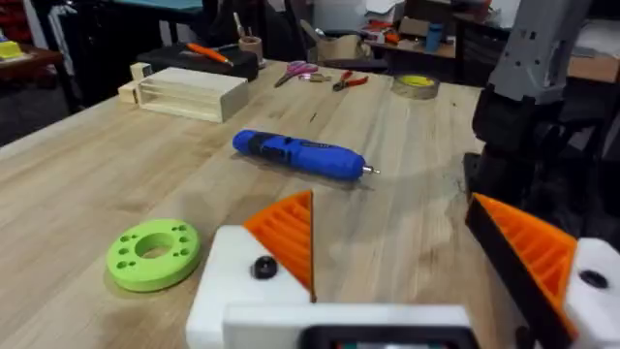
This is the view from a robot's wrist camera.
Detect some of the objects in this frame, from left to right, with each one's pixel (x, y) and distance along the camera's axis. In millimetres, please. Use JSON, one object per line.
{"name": "lime green ring", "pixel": [126, 265], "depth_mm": 341}
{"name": "white wooden box", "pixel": [194, 94], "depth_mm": 653}
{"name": "orange marker", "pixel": [195, 47], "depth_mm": 817}
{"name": "black case", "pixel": [245, 63], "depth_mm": 787}
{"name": "pink scissors", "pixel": [293, 69], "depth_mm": 915}
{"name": "blue electric screwdriver", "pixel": [335, 162], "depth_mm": 483}
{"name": "red pliers", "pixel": [344, 81], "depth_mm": 856}
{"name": "tape roll", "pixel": [411, 86], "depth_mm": 796}
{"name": "blue cup", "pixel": [434, 33], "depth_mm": 1769}

